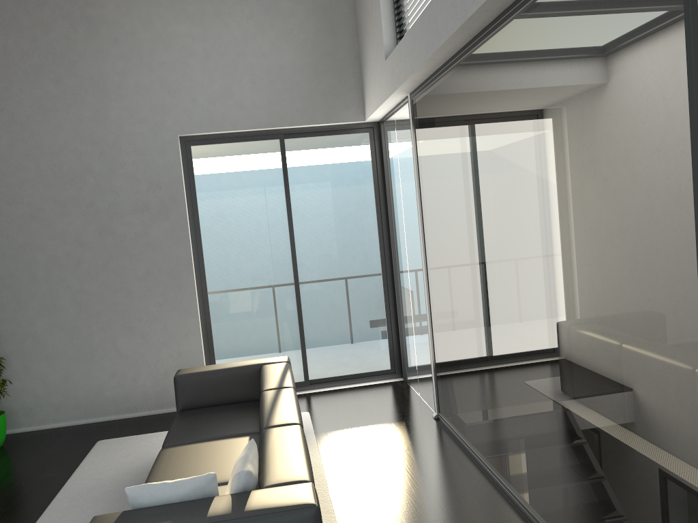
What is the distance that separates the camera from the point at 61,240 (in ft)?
18.9

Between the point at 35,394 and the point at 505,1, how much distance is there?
5.41 m

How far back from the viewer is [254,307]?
617 centimetres

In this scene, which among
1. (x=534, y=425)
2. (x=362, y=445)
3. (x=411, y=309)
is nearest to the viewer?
(x=534, y=425)

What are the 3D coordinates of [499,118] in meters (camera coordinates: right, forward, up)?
(0.79, 3.18, 0.75)

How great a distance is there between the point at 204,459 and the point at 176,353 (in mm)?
2512

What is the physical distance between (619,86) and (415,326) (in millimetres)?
3699

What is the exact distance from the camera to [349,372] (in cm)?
638

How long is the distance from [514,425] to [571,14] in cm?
218

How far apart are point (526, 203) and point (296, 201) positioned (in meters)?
3.53

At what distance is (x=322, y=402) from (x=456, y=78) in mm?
3364

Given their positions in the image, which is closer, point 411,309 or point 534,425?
point 534,425

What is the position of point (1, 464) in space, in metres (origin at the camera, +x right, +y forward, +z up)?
(-2.87, 5.00, -1.68)

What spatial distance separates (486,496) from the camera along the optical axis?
3662 millimetres

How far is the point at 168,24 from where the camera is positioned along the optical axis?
19.0 ft

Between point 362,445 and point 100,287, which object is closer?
point 362,445

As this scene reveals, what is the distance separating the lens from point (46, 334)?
580cm

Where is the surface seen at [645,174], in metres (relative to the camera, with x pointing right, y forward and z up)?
(1.00, 2.03, 0.29)

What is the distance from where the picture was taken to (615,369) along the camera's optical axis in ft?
7.67

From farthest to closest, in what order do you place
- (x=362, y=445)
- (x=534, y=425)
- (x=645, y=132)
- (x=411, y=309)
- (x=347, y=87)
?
(x=347, y=87) → (x=411, y=309) → (x=362, y=445) → (x=534, y=425) → (x=645, y=132)

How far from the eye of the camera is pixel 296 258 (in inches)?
245

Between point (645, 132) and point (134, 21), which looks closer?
point (645, 132)

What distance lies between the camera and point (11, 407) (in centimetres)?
580
